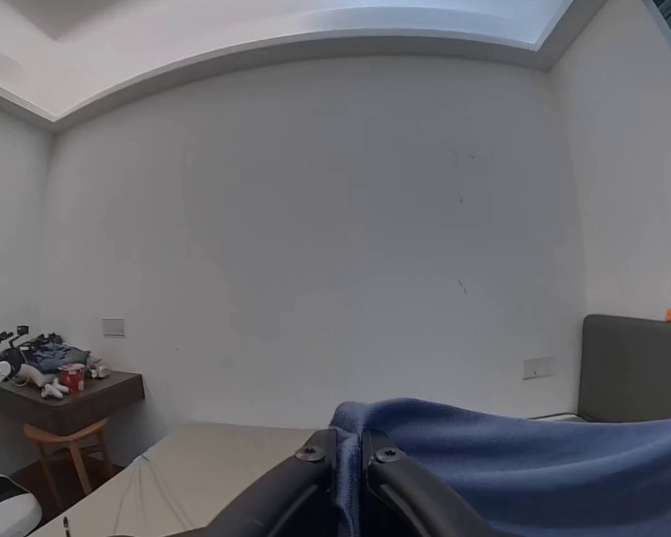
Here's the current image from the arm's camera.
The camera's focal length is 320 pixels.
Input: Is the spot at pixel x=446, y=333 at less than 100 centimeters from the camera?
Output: no
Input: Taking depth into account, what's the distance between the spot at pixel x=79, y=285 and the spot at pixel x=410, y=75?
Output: 220 centimeters
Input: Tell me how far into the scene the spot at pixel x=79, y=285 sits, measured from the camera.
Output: 152 centimeters
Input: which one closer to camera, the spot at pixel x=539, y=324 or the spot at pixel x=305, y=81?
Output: the spot at pixel x=539, y=324
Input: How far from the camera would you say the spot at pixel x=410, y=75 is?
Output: 143 centimeters
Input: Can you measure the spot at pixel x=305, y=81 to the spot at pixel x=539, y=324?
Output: 167 centimeters
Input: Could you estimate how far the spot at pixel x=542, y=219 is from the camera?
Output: 130 centimeters
